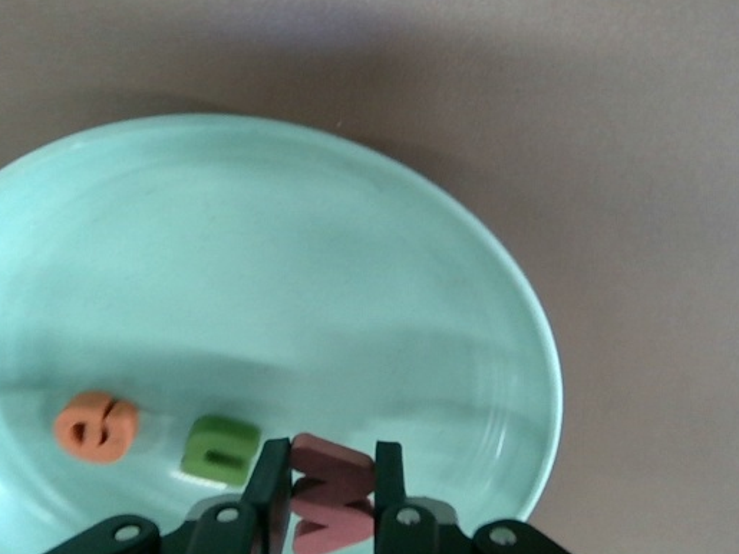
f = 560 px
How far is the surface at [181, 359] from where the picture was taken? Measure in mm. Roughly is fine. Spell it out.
One hundred eighty-four millimetres.
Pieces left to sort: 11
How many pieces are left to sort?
There are 11 pieces left to sort.
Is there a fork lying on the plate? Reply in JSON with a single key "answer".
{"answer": "no"}
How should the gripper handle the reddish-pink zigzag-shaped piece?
Hold it with a gentle but steady grip on its sides so it doesn't slip or twist.
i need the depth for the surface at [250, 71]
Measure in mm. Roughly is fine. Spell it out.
One hundred fifty-one millimetres.
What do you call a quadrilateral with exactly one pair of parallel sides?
It is called a trapezoid, or a trapezium in British English.
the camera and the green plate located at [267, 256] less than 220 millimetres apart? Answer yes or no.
Yes.
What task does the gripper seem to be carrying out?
It seems to be picking up or placing small colourful letter- or number-shaped pieces on a plate.
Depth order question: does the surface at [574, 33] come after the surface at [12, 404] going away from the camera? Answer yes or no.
No.
